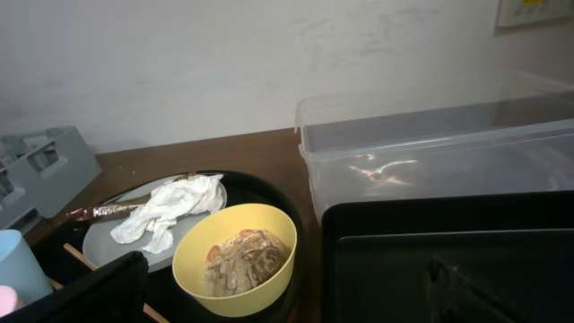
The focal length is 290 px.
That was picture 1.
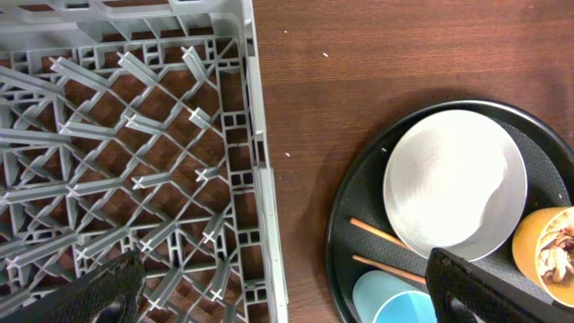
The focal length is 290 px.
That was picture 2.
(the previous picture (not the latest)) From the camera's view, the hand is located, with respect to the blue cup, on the right.
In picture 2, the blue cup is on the right.
